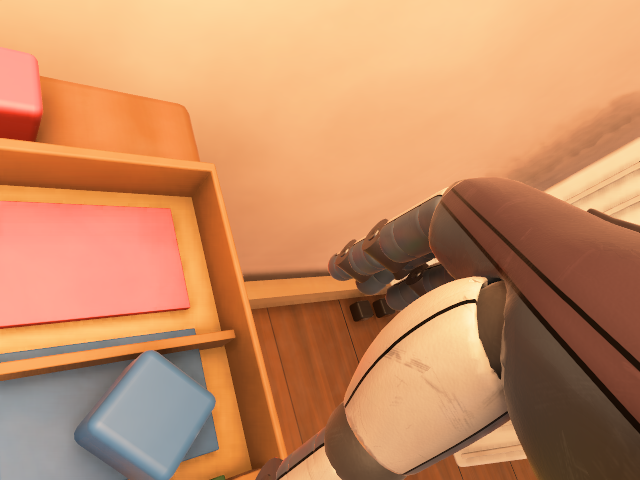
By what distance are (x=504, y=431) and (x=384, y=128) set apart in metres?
0.821

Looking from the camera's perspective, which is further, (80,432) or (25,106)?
(25,106)

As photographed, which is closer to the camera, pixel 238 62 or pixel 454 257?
pixel 454 257

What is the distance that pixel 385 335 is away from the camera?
8.5cm

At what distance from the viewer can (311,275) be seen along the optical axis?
1.401m

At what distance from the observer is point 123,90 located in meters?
0.509

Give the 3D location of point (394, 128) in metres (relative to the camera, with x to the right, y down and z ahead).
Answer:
(0.123, -0.184, 0.754)

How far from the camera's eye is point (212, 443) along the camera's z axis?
27.2cm

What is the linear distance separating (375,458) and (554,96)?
0.888 meters

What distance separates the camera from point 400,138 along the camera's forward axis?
2.591 ft

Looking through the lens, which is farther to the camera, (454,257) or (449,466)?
(449,466)

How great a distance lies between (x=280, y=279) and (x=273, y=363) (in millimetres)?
229

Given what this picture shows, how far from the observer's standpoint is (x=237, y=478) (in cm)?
25.8

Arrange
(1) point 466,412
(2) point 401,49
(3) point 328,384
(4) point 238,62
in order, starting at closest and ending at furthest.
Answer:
(1) point 466,412 < (4) point 238,62 < (2) point 401,49 < (3) point 328,384

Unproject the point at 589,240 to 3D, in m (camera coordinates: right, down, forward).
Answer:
(0.040, 0.000, 0.067)

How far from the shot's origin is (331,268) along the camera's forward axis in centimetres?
18.0

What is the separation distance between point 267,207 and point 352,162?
7.44 inches

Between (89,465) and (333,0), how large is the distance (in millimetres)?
463

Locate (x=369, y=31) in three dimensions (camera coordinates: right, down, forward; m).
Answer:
(0.058, -0.246, 0.537)

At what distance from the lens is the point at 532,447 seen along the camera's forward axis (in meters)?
0.062

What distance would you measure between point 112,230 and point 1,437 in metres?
0.129

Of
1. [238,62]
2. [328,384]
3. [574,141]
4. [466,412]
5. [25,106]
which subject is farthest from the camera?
[328,384]

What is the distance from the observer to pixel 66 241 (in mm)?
275
